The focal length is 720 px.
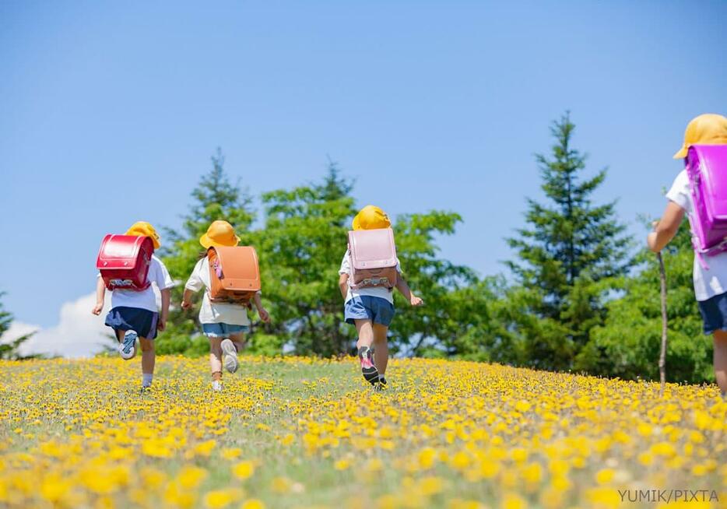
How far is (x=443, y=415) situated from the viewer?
5.49 metres

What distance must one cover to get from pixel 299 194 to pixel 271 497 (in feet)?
93.0

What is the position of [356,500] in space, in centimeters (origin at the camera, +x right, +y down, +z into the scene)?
(-3, 99, 287)

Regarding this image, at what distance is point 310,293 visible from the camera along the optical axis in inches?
1033

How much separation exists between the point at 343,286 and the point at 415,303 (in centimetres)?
89

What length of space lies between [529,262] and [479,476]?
32.1 meters

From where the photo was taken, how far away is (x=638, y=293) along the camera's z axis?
2675 cm

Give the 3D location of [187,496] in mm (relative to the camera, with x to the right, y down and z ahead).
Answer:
(-693, 951, 2816)

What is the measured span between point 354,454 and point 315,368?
30.5 ft

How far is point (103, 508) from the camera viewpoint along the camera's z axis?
3064mm

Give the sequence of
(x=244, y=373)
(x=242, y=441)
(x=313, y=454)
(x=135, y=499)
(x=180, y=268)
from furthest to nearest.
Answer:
(x=180, y=268)
(x=244, y=373)
(x=242, y=441)
(x=313, y=454)
(x=135, y=499)

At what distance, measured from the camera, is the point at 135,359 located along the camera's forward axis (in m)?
18.3

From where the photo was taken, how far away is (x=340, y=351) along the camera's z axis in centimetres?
2981

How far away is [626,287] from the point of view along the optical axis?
29203 millimetres

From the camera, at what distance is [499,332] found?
32.7 metres

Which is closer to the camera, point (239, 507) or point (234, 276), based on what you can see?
point (239, 507)

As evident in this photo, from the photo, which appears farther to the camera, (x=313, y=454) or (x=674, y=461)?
(x=313, y=454)

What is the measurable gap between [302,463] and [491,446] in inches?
43.3

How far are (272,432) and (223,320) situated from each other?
3.67 m

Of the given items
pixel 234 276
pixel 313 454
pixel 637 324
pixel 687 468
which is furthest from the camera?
pixel 637 324

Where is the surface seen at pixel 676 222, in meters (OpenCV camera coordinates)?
(2.47, -0.26, 5.66)

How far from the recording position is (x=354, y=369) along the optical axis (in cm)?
1312

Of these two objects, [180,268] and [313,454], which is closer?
[313,454]
